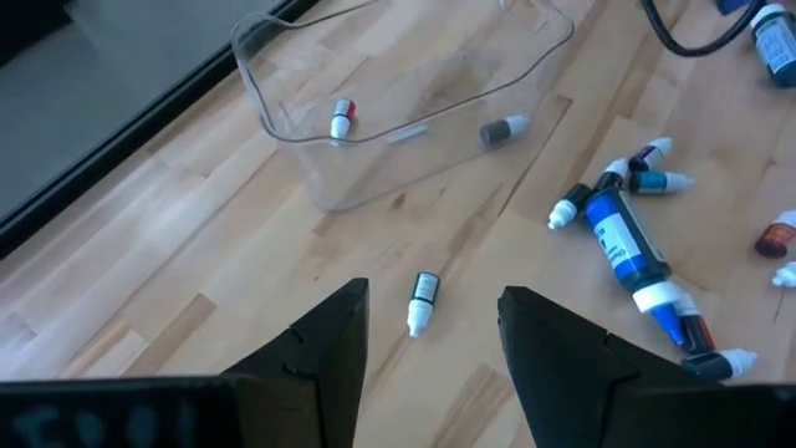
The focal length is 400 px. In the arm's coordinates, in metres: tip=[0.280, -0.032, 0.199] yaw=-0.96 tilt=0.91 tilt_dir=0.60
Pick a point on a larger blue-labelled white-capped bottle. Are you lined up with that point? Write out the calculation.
Larger blue-labelled white-capped bottle: at (642, 271)
Where the gripper would land if it went straight down: (414, 409)
Error right in the picture ≈ 0.163 m
Error up in the picture ≈ 0.083 m
Picture right, in the arm's axes = (cos(yaw), sin(yaw)) = (cos(-0.96), sin(-0.96)) = (0.574, -0.819)
Picture up, in the arm's axes = (-sin(yaw), cos(yaw)) = (0.819, 0.574)
Move = error right * picture right + error up * picture up = 0.163 * (0.574, -0.819) + 0.083 * (0.819, 0.574) = (0.162, -0.086) m
Goal = tip + move = (0.280, -0.032) + (0.162, -0.086) = (0.442, -0.118) m
Length of the move = sqrt(0.162^2 + (-0.086)^2) = 0.183 m
Lined up (within 0.02 m)? 0.183 >= 0.02, so no
